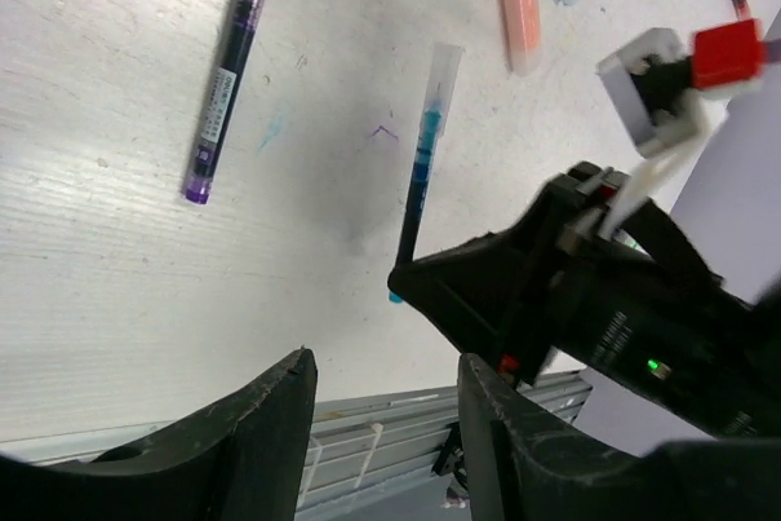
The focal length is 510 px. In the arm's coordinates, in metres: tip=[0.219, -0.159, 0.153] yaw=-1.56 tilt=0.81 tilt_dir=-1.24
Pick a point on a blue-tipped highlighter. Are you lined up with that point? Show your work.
Blue-tipped highlighter: at (446, 54)
Going straight down, the gripper lands at: (175, 209)
Offset right in the picture ≈ 0.174 m
Offset up in the picture ≈ 0.040 m
Picture right, in the arm's axes = (cos(yaw), sin(yaw)) = (cos(-1.56), sin(-1.56)) = (0.011, -1.000)
Picture up, in the arm's axes = (-sin(yaw), cos(yaw)) = (1.000, 0.011)
Move = offset right × picture right + offset up × picture up = 0.174 × (0.011, -1.000) + 0.040 × (1.000, 0.011) = (0.042, -0.174) m
New position = tip + move = (0.219, -0.159) + (0.042, -0.174) = (0.261, -0.333) m
Distance to move = √(0.042² + (-0.174)²) = 0.179 m
Lined up (within 0.02 m)? 0.179 ≥ 0.02, so no
